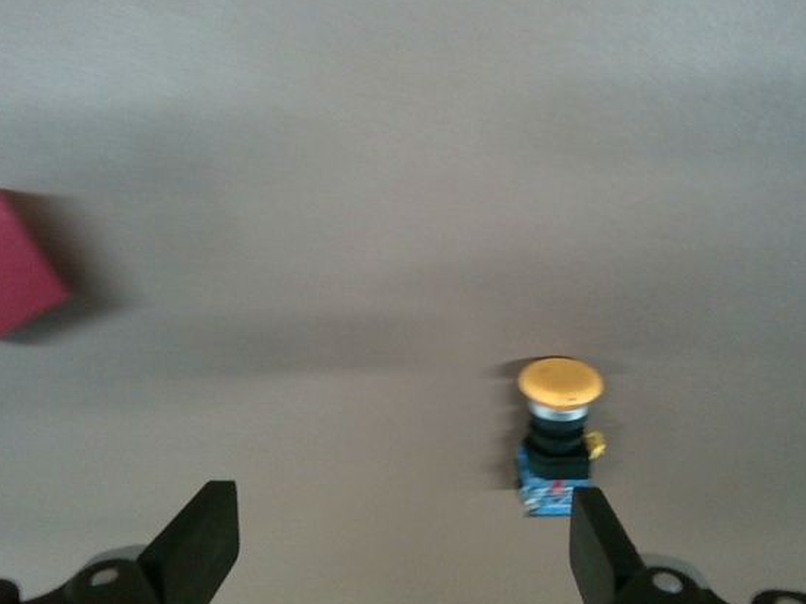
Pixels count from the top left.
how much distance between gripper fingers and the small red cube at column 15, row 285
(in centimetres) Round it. Approximately 21 centimeters
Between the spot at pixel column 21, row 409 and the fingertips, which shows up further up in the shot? The spot at pixel column 21, row 409
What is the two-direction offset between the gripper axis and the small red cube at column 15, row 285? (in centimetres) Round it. Left 18 centimeters / up 6 centimeters
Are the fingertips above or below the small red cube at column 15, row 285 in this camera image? Below
